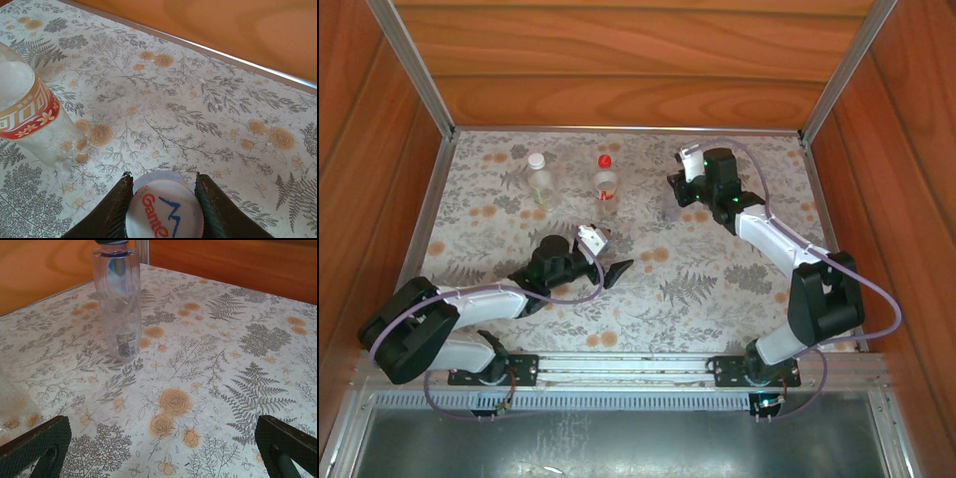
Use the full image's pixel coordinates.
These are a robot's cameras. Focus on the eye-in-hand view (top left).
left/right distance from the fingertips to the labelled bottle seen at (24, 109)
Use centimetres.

Left by 11.7 centimetres

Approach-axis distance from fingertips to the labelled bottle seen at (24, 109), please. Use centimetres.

~7.8 centimetres

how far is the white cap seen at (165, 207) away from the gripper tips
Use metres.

~0.014 metres

